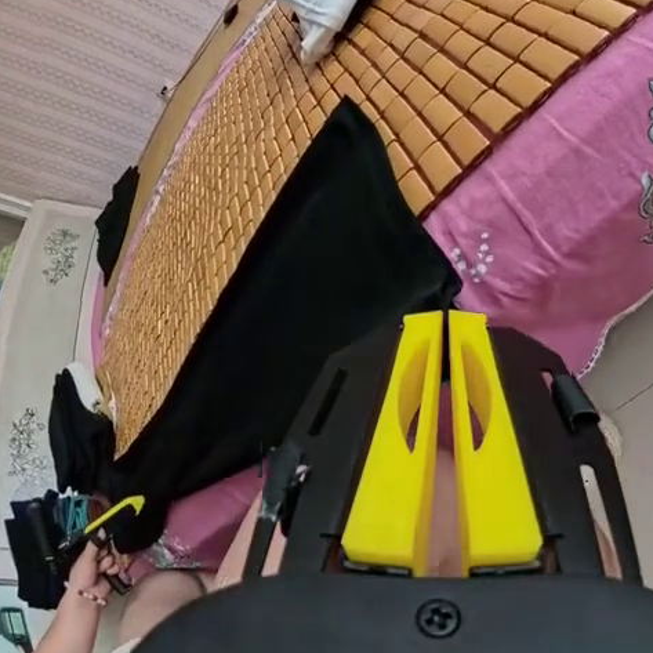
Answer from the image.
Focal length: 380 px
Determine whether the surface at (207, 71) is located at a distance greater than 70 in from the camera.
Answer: No
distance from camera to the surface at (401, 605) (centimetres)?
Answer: 4.6 cm
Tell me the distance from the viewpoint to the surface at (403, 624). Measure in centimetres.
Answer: 4.4 cm
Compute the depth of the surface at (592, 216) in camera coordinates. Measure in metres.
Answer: 0.180 m
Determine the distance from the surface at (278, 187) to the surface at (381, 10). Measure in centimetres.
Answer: 23.4 cm
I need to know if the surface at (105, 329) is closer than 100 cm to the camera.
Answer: No
